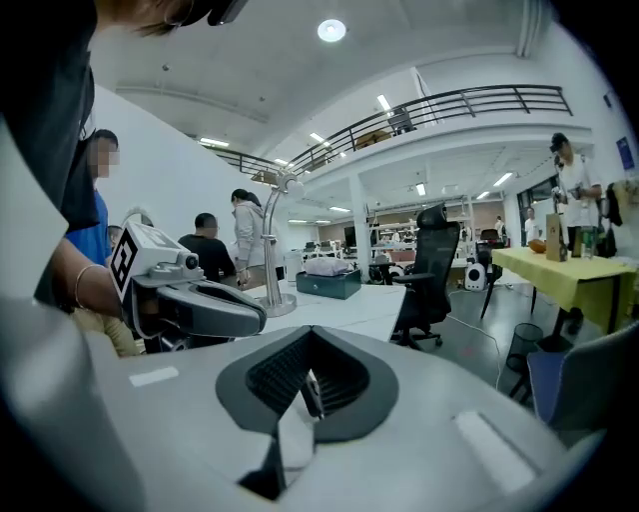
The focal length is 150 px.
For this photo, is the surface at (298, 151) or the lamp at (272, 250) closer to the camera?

the lamp at (272, 250)

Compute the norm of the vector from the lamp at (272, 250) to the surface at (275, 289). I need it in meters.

0.13 m

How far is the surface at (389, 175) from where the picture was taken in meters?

3.16 m

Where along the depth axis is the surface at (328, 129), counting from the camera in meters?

4.75 m

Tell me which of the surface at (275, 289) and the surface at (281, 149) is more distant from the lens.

the surface at (281, 149)

